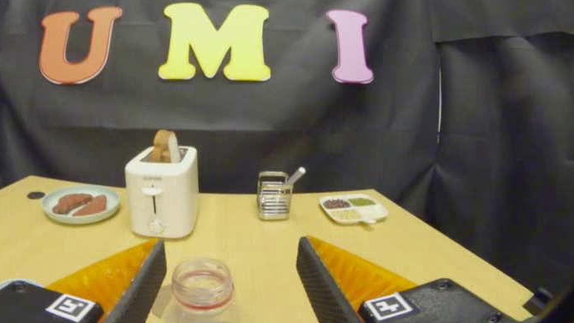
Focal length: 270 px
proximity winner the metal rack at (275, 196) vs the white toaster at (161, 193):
The white toaster.
